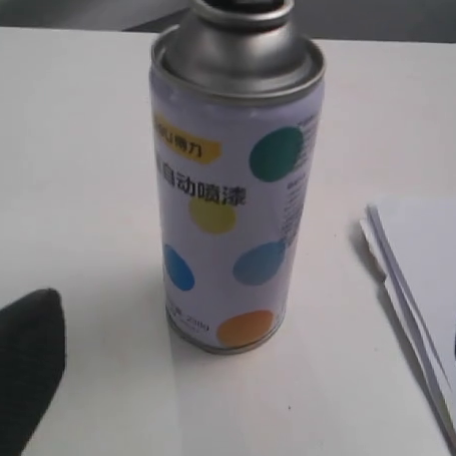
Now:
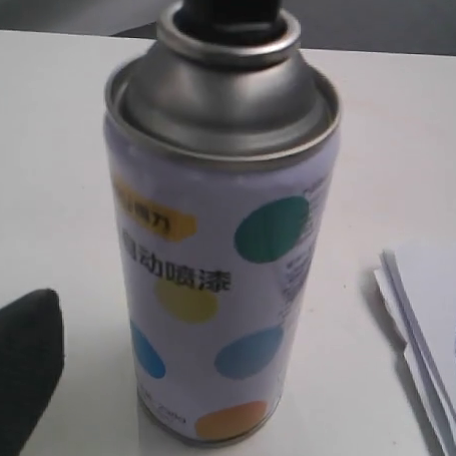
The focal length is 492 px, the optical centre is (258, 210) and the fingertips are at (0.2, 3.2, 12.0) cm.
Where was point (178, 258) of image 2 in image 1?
[207, 178]
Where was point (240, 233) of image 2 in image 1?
[253, 155]
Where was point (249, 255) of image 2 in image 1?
[259, 174]
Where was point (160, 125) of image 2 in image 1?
[194, 74]
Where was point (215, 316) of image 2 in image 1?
[234, 227]
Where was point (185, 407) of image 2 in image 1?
[209, 315]
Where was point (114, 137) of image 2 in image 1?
[159, 85]
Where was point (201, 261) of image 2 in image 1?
[224, 179]
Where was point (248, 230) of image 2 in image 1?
[258, 153]
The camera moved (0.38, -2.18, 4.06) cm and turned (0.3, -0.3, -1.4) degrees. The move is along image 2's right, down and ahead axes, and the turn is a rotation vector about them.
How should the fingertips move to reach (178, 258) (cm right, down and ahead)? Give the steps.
Match in image 1: (207, 178)
Lens distortion: small
Without the rotation = (207, 178) rotated by (-0.3, 0.3, 1.4) degrees = (210, 179)
Disparity in y = 179 - 258 = -79 px
Pixels from centre = 179 - 210 = -31 px
Depth = (focal length * move down - pixels from centre * move ahead) / disparity = (492 * (-2.18) - (-31) * 4.06) / (-79) = (-1072.56 - (-125.86)) / (-79) = -946.7 / (-79) = 12.0 cm
Right of the camera = (x - centre x) * depth / focal length = (178 - 258) * 12.0 / 492 = -2.0 cm
Down from the camera = (y - centre y) * depth / focal length = (258 - 210) * 12.0 / 492 = 1.2 cm
From the fingertips = (right, down, depth) - fingertips = (-2.0, 1.2, 12.0) - (0.2, 3.2, 12.0) = (-2.2, -2.0, 0.0) cm
Between the fingers? no
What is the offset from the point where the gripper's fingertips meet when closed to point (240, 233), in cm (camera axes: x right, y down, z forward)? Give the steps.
Match in image 1: (253, 155)
Lens distortion: small
Without the rotation = (253, 155) rotated by (-0.3, 0.3, 1.4) degrees = (257, 158)
Disparity in y = 158 - 233 = -75 px
Pixels from centre = 158 - 210 = -52 px
Depth = (focal length * move down - pixels from centre * move ahead) / disparity = (492 * (-2.18) - (-52) * 4.06) / (-75) = (-1072.56 - (-211.12)) / (-75) = -861.44 / (-75) = 11.5 cm
Right of the camera = (x - centre x) * depth / focal length = (240 - 258) * 11.5 / 492 = -0.4 cm
Down from the camera = (y - centre y) * depth / focal length = (233 - 210) * 11.5 / 492 = 0.5 cm
From the fingertips = (right, down, depth) - fingertips = (-0.4, 0.5, 11.5) - (0.2, 3.2, 12.0) = (-0.6, -2.7, -0.5) cm
Between the fingers? no
